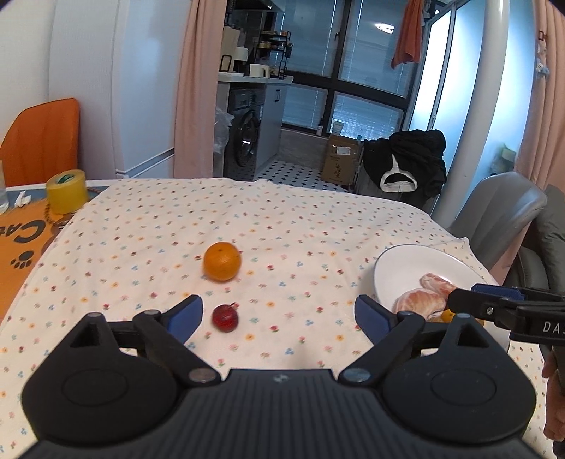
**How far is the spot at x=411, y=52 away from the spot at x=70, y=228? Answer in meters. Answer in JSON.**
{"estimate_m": 2.180}

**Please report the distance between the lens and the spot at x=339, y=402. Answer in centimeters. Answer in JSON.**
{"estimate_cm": 4.9}

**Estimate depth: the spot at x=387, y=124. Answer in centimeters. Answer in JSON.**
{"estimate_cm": 245.3}

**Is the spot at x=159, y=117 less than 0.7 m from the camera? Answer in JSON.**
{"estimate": false}

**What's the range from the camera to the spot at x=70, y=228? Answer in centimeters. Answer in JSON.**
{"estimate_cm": 28.8}

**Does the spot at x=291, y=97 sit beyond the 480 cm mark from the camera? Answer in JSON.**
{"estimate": false}

